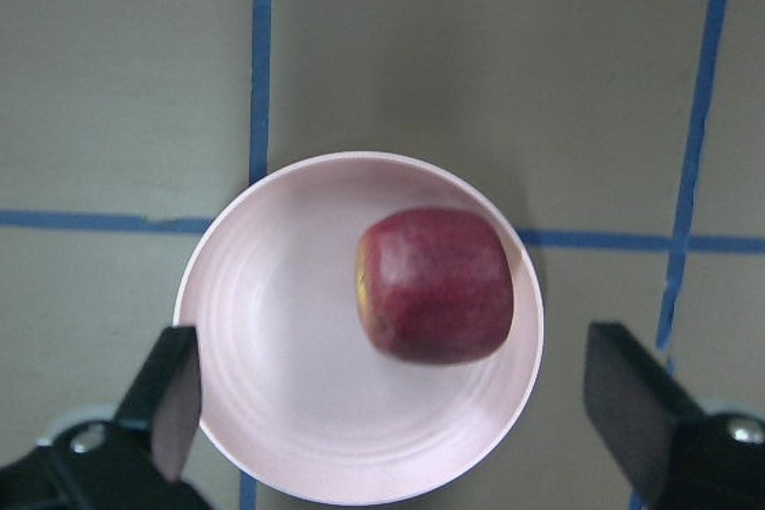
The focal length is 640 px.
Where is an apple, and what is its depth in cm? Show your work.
Location: (435, 287)
Endpoints: (434, 208), (434, 363)
Apparent span = 363 - 208 = 155 px
Physical span ≈ 7.2 cm
Depth = focal length · physical span / apparent span = 640 · 7.2 / 155 = 29.7 cm
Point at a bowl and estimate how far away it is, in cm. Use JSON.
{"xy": [337, 422], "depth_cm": 37.7}
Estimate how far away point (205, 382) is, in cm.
35.9
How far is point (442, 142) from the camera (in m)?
0.35
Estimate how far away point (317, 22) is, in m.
0.34
